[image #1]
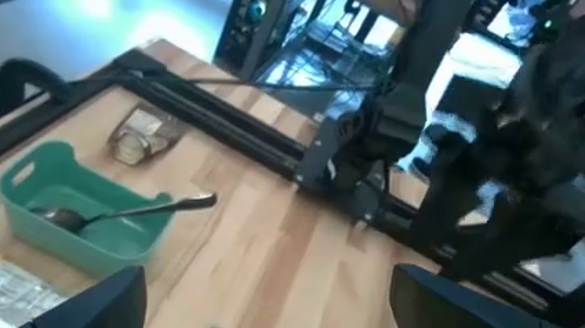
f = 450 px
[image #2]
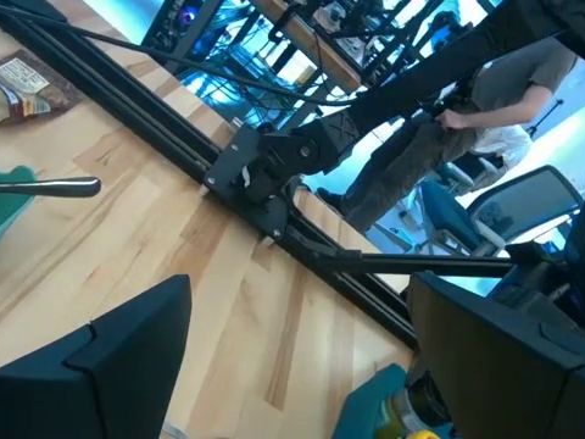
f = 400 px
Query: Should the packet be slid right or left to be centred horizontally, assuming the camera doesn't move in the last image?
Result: Right
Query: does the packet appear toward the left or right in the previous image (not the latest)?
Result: Left
